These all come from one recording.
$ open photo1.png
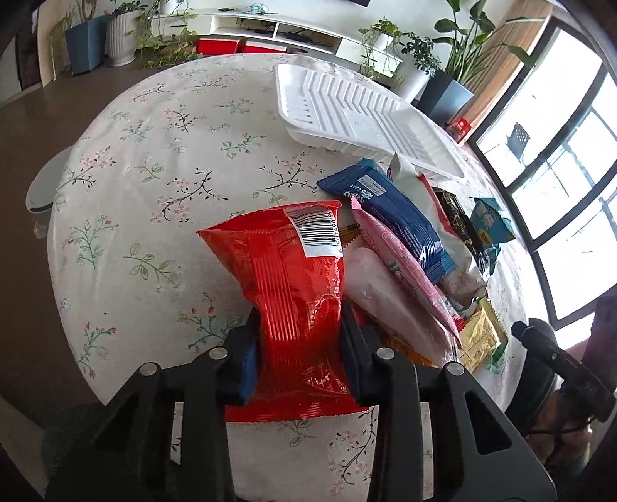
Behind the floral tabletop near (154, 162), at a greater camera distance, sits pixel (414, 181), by 44 millimetres.
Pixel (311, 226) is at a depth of 118 millimetres.
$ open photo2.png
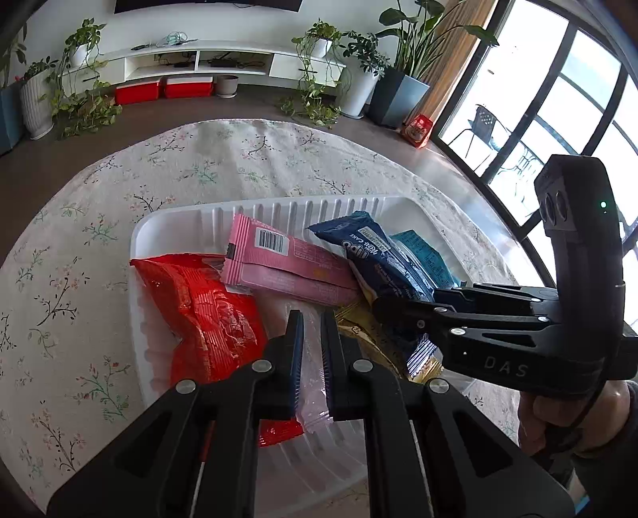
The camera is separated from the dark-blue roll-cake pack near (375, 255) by 157 millimetres.
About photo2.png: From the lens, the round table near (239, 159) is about 253 millimetres away.
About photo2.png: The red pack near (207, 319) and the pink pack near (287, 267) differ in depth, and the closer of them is the red pack.
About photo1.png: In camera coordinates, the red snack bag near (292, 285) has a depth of 98 millimetres.
